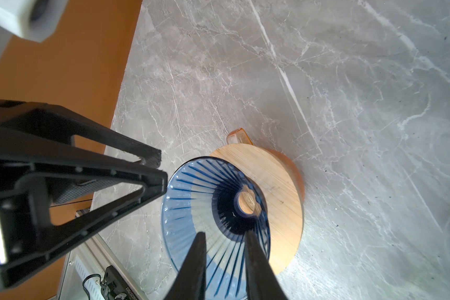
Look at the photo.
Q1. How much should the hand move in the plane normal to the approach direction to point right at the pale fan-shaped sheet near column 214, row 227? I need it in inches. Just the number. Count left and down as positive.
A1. [0.5, 2.2]

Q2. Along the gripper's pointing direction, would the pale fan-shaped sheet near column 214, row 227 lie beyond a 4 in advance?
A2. no

